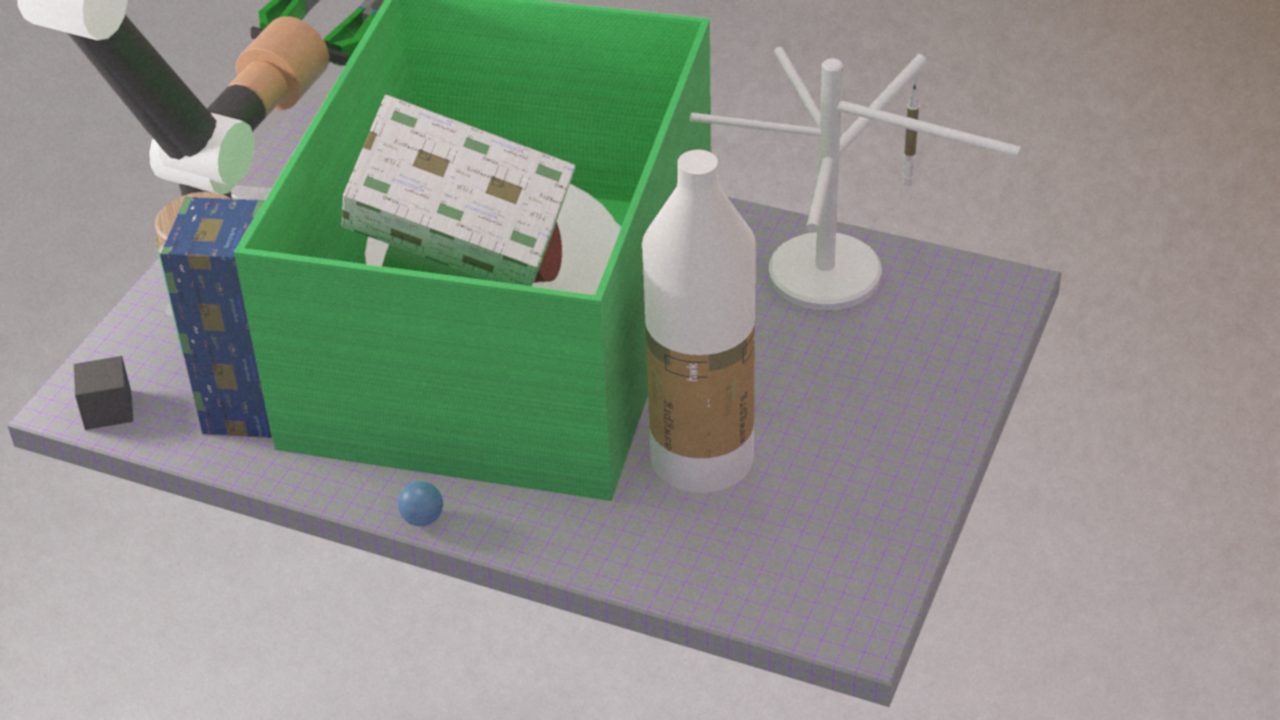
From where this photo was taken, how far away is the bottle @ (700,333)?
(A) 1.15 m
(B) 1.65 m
(B)
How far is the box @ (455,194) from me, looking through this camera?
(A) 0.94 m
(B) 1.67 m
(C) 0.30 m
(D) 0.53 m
(B)
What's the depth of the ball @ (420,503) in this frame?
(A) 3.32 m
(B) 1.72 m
(B)
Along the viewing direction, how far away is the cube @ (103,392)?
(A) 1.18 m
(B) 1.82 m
(B)
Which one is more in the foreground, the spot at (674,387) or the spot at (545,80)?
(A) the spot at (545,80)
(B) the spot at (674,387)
(B)
